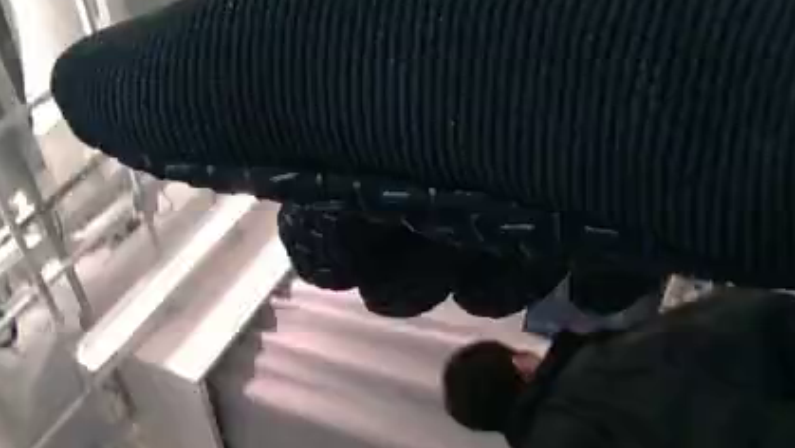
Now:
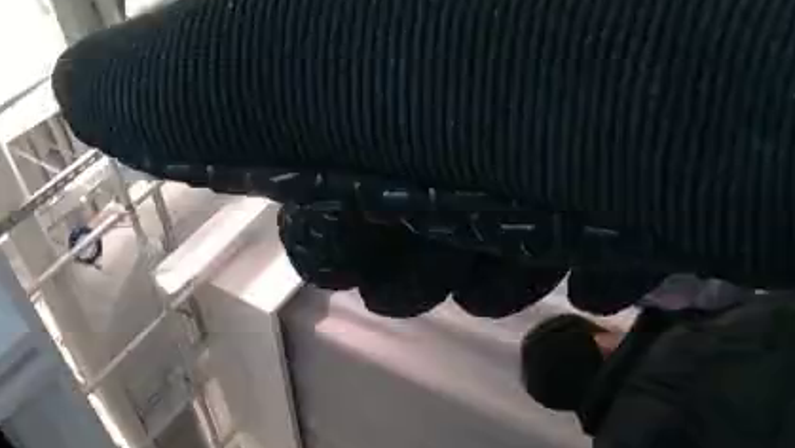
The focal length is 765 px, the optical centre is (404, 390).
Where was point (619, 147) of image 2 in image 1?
on the gripper
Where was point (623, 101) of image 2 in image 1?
on the gripper
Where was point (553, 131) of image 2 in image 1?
on the gripper
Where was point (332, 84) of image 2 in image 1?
on the gripper
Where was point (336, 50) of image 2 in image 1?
on the gripper
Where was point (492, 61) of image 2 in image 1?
on the gripper
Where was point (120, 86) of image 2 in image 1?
on the gripper
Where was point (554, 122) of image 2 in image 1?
on the gripper
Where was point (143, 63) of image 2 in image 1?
on the gripper
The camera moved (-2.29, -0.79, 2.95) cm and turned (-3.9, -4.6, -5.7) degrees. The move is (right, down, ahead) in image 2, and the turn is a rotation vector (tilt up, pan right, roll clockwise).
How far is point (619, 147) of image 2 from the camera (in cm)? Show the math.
Same point in image 1: it moves with the camera, so can't triangulate
Depth by eye ≈ 5.7 cm
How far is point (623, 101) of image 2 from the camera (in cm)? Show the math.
Same point in image 1: it moves with the camera, so can't triangulate
Depth by eye ≈ 5.6 cm
